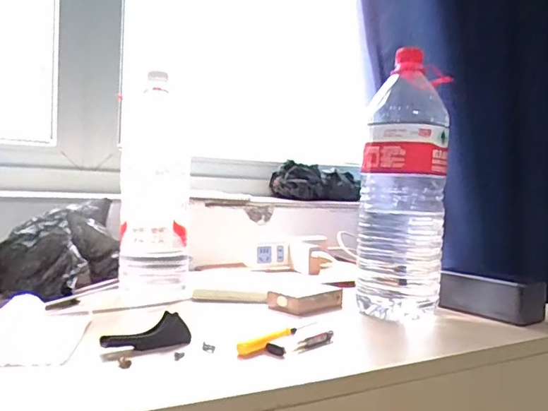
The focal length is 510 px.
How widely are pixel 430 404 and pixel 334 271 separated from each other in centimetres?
42.9

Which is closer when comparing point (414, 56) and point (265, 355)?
point (265, 355)

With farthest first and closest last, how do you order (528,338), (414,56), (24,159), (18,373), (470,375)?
(24,159) → (414,56) → (528,338) → (470,375) → (18,373)

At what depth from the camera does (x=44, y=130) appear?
97.8 cm

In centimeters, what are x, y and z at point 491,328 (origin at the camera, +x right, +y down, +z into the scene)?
(24.8, 14.0, 58.4)

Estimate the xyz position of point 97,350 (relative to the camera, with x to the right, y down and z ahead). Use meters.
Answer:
(-0.159, 0.131, 0.463)

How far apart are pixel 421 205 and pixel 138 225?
1.167 feet

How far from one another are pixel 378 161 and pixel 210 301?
0.935 feet

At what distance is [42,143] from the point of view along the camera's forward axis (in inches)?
37.56

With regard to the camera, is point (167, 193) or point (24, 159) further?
point (24, 159)

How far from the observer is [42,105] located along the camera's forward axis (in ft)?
3.243

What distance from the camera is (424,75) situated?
2.122ft

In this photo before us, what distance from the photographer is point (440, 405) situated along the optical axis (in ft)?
1.559

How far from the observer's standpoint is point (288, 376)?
46.9 cm

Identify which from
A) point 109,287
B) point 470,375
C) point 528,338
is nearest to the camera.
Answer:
point 470,375

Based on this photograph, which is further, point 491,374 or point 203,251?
point 203,251

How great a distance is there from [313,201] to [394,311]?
1.501 feet

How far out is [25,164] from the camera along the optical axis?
3.004 feet

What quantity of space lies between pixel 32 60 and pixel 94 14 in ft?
0.496

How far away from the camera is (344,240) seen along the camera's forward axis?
966 millimetres

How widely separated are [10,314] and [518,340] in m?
0.541

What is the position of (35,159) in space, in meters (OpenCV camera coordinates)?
(-0.433, -0.084, 0.931)

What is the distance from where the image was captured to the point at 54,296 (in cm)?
62.1
